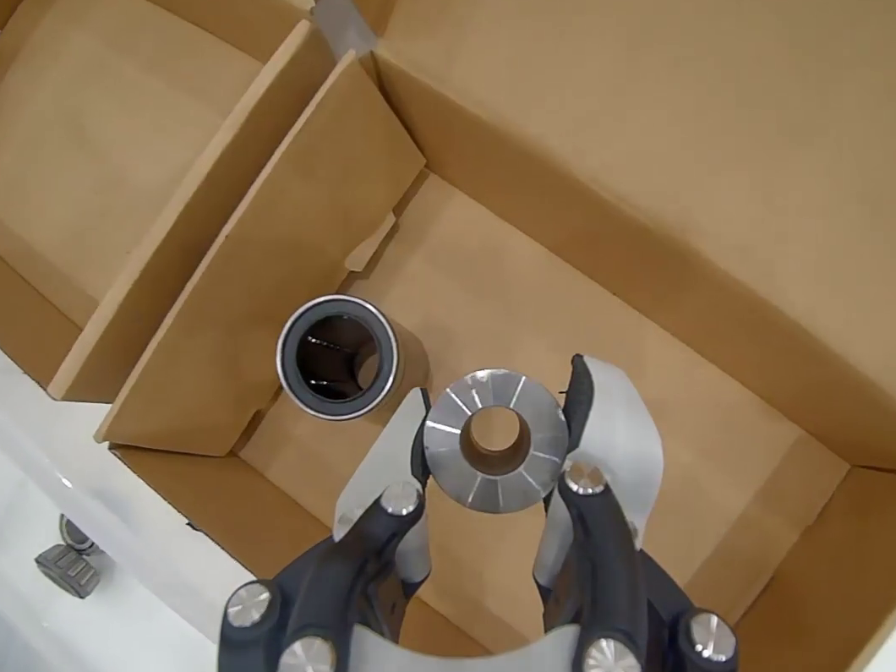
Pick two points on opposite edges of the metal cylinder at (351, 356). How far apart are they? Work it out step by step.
Physical size ≈ 4.9 cm
Edge pixels: (310, 413), (384, 314)
Size in the image = √((384 - 310)² + (413 - 314)²) = 124 px
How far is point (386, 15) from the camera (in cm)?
15.3
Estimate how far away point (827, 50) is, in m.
0.109
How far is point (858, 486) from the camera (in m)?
0.195
